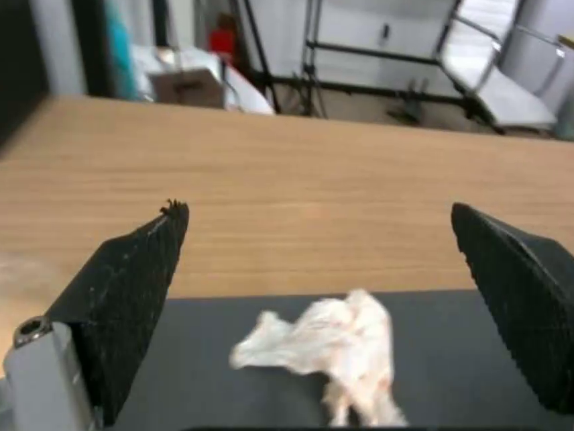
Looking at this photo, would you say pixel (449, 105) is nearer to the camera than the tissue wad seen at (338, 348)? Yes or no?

No.

